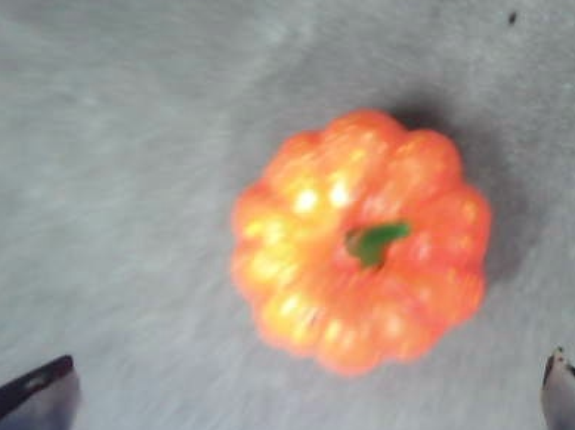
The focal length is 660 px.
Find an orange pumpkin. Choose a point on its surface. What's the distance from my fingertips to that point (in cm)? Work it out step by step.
Where the fingertips would meet: at (312, 374), depth ≈ 13.4 cm
Orange pumpkin: at (362, 226), depth ≈ 19.8 cm
Ahead = object depth - fingertip depth = 19.8 - 13.4 = 6.4 cm
Right of the fingertips ≈ 1.5 cm
Down from the fingertips ≈ -3.2 cm
Straight-line distance = √(ahead² + right² + down²) = √(6.4² + 1.5² + (-3.2)²) = 7.3 cm
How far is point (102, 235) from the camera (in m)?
0.274
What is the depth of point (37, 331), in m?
0.278
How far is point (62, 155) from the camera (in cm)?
27.8
